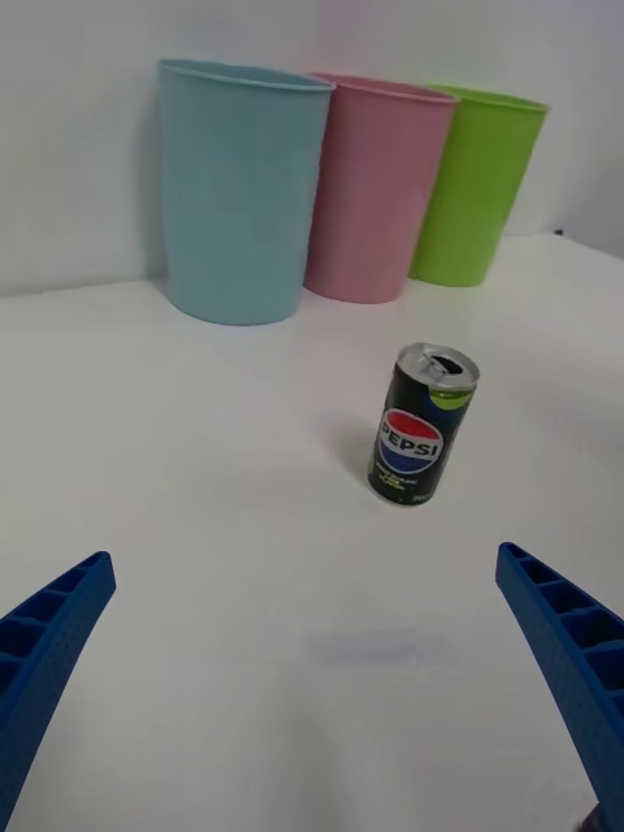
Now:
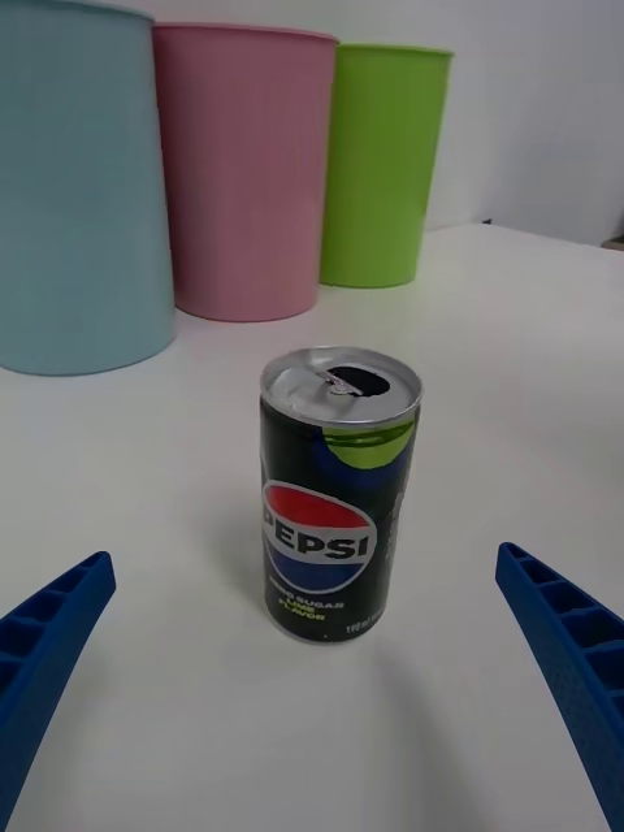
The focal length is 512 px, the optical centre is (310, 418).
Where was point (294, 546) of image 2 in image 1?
[397, 445]
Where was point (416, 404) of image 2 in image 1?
[475, 383]
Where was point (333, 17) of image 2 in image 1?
[456, 58]
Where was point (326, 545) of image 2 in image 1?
[416, 446]
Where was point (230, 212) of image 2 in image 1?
[356, 221]
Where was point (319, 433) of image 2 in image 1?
[425, 388]
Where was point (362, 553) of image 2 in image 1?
[433, 454]
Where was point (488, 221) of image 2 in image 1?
[559, 232]
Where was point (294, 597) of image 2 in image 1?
[390, 474]
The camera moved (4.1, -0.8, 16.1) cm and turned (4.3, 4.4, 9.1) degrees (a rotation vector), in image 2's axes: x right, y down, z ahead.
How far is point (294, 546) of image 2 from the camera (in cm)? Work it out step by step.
In image 1: (397, 445)
Lens distortion: small
Without the rotation = (397, 445) rotated by (-4.3, -4.4, -9.1) degrees = (364, 472)
Disparity in y = 472 − 546 = -74 px
Pixels from centre = 472 − 418 = 54 px
Depth = (focal length × move down − pixels from centre × move ahead) / disparity = (512 × (-0.8) − 54 × 16.1) / (-74) = (-409.6 − 869.4) / (-74) = -1279 / (-74) = 17.3 cm
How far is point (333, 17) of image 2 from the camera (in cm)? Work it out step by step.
In image 1: (456, 58)
Lens distortion: small
Without the rotation = (456, 58) rotated by (-4.3, -4.4, -9.1) degrees = (357, 103)
Disparity in y = 103 − 17 = 86 px
Pixels from centre = 103 − 418 = -315 px
Depth = (focal length × move down − pixels from centre × move ahead) / disparity = (512 × (-0.8) − (-315) × 16.1) / 86 = (-409.6 − (-5071.5)) / 86 = 4661.9 / 86 = 54.2 cm
